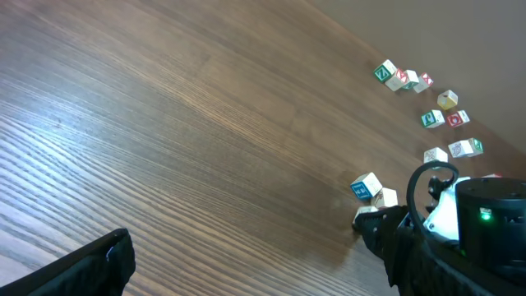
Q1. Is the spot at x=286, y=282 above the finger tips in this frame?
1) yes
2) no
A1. 2) no

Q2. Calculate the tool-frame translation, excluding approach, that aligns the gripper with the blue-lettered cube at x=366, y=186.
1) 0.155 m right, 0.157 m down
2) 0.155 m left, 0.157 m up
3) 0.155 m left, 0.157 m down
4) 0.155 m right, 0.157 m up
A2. 1) 0.155 m right, 0.157 m down

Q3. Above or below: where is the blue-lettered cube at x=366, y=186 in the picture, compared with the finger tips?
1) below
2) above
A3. 2) above

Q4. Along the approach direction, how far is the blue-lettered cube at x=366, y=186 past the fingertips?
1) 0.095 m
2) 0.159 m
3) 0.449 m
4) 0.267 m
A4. 4) 0.267 m

